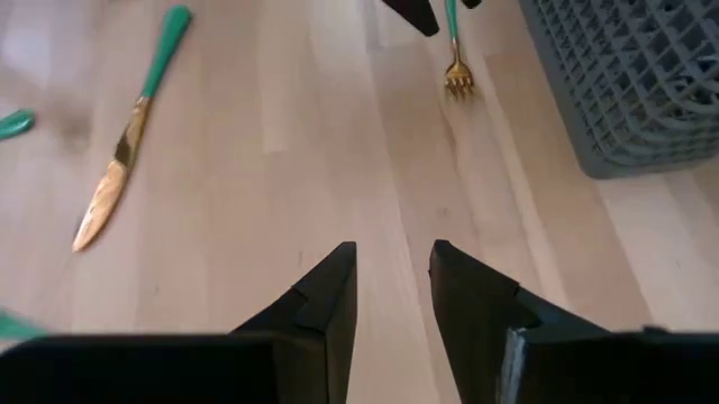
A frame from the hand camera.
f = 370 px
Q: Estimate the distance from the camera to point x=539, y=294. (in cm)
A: 23.6 centimetres.
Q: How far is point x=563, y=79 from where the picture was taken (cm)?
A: 27.3 centimetres.
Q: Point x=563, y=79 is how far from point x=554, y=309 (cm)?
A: 26.3 centimetres.
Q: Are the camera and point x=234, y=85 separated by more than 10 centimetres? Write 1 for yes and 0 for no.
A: 1
